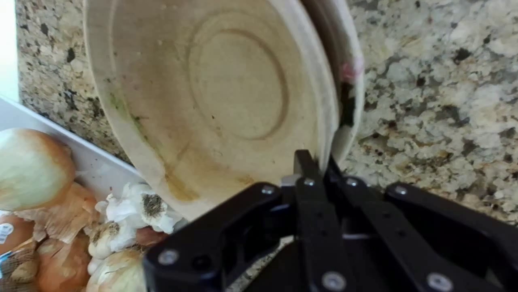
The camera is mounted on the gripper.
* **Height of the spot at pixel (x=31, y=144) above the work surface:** 5.4 centimeters
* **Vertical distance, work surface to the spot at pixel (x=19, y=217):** 4.6 centimeters
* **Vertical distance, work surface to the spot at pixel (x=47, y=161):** 5.3 centimeters
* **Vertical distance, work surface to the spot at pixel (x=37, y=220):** 4.4 centimeters
